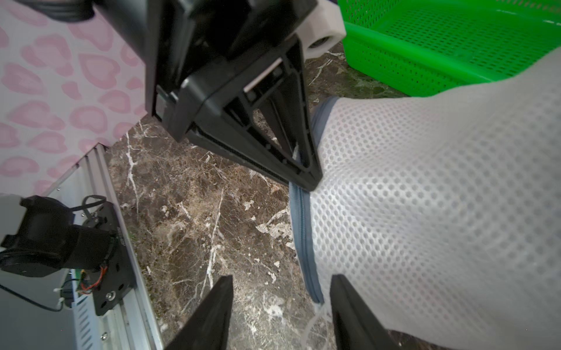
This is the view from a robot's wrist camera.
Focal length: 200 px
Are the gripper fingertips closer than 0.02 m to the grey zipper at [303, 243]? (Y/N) N
